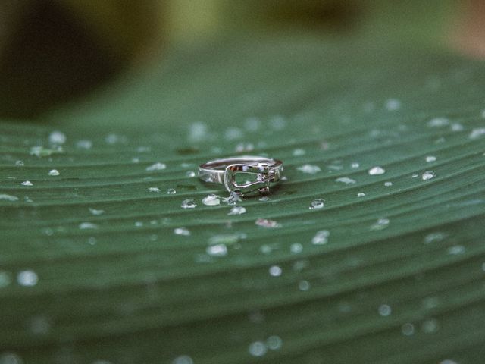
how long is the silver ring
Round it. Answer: 2 cm
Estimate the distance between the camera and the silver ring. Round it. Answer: 20 cm
